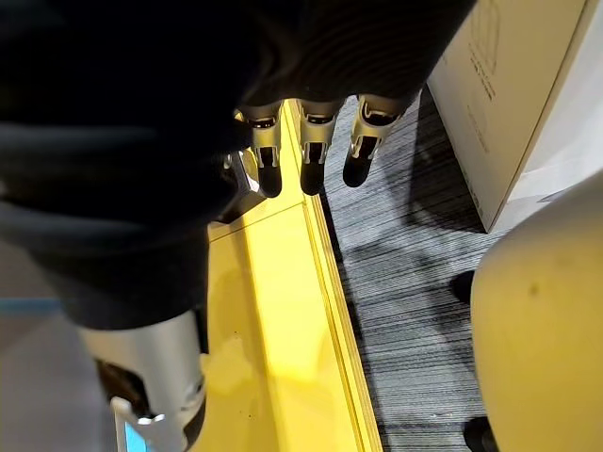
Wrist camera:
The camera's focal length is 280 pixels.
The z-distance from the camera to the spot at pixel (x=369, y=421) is 0.414 meters.
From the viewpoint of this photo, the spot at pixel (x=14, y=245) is 0.047 meters away.
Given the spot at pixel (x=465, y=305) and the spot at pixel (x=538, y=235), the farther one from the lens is the spot at pixel (x=465, y=305).
